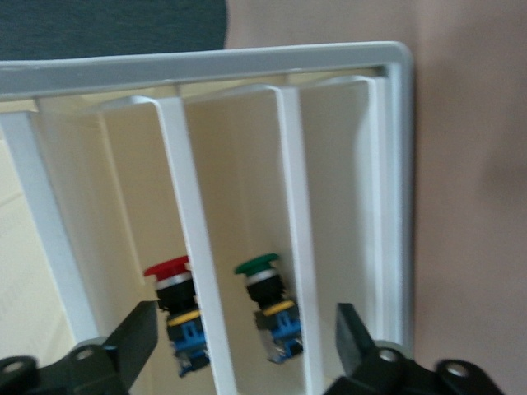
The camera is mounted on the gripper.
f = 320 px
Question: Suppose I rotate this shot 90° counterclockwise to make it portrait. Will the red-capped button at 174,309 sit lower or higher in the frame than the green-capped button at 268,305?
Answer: lower

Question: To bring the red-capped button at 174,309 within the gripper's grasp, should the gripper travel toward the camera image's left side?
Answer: yes

